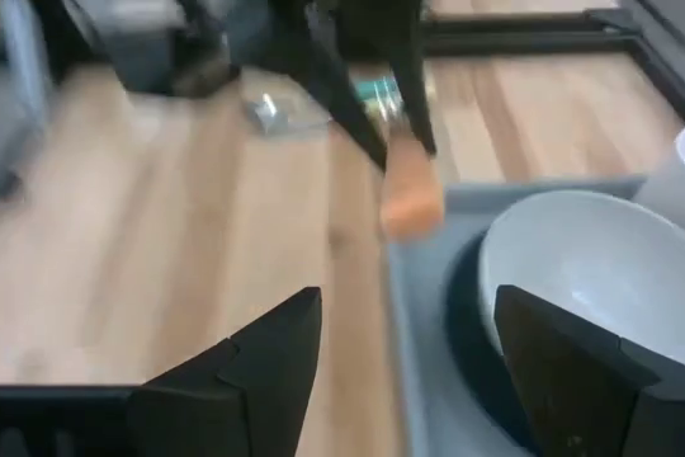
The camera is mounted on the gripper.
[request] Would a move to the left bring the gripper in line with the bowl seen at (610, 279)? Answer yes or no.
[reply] no
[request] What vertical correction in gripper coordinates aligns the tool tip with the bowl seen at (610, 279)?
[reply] down: 8.5 cm
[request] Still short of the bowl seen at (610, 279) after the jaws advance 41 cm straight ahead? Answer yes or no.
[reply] no
